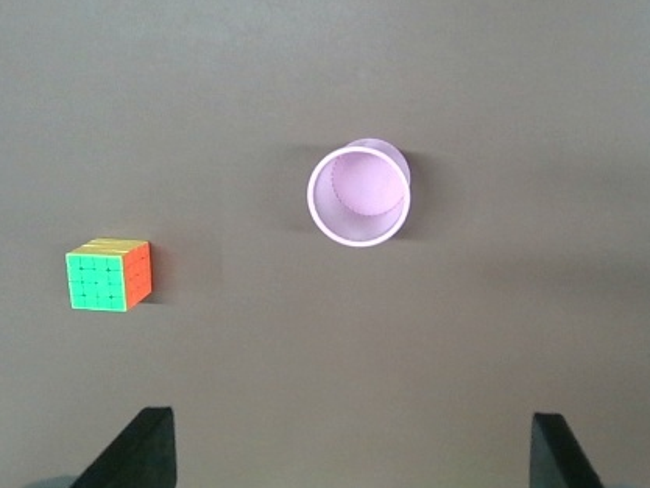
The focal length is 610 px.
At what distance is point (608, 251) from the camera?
593 mm

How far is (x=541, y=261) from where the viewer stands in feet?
2.00

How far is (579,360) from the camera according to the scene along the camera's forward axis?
631mm

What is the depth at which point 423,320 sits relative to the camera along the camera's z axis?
64.9 centimetres

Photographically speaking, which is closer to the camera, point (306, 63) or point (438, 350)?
point (306, 63)

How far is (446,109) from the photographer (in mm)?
584

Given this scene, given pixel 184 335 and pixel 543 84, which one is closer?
pixel 543 84

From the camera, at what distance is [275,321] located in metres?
0.68

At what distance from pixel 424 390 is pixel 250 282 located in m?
0.23

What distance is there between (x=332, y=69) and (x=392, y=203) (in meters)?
0.14

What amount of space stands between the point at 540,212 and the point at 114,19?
1.541 ft

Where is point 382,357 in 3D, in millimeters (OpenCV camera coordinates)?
(65, 125, 669)

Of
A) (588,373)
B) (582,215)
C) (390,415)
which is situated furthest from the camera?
(390,415)

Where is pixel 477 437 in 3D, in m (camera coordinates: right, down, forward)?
(0.173, 0.219, 0.676)

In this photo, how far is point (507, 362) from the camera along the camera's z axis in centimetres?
64.5

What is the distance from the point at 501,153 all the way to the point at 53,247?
495 mm

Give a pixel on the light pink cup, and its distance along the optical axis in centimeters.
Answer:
(359, 194), 61.6 centimeters

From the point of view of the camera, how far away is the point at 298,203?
0.64 meters
